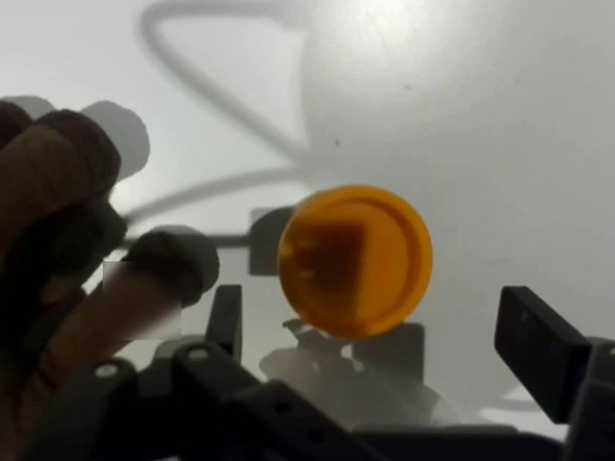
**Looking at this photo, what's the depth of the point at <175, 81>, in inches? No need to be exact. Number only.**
8

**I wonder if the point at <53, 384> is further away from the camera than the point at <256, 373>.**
No.

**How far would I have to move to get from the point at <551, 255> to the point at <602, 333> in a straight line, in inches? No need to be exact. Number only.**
2

